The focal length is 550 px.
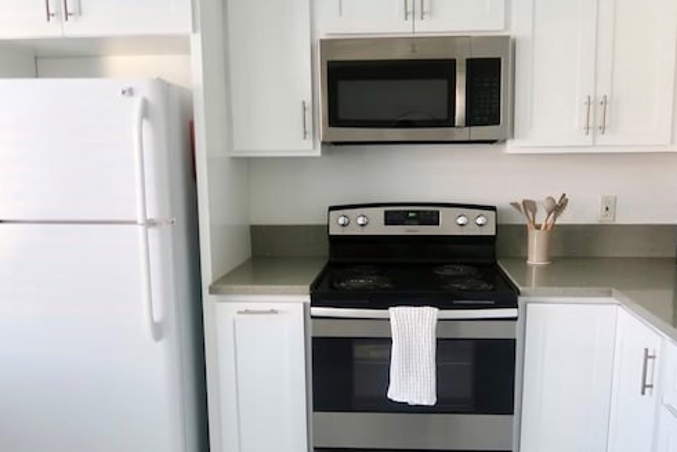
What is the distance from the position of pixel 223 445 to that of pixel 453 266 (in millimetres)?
1198

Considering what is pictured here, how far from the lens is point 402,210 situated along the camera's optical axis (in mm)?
2480

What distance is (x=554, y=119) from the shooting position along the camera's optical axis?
2.19m

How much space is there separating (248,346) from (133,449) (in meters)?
0.55

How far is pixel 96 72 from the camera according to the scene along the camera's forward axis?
101 inches

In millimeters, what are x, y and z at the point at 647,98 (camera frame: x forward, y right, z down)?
(2137, 1229, -506)

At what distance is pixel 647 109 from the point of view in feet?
7.02

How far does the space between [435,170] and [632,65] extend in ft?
2.97

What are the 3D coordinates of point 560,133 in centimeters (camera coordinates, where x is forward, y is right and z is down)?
(220, 90, -38)

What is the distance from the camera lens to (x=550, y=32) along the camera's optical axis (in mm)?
2152

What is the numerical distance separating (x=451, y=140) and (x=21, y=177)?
1.55 meters

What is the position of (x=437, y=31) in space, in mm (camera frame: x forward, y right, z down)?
(2196, 394, -771)

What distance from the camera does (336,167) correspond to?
2.60 metres

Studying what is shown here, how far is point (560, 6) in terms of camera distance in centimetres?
214

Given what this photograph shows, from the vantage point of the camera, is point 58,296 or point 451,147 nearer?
point 58,296

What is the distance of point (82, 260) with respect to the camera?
6.41 ft

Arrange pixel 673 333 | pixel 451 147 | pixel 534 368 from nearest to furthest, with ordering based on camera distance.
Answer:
pixel 673 333, pixel 534 368, pixel 451 147

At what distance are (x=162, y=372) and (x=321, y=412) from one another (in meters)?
0.59

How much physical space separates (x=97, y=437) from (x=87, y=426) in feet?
0.17

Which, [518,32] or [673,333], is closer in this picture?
[673,333]

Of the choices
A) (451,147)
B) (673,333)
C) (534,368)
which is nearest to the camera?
(673,333)

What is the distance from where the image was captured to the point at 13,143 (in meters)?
1.94

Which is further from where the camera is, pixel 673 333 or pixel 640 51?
pixel 640 51
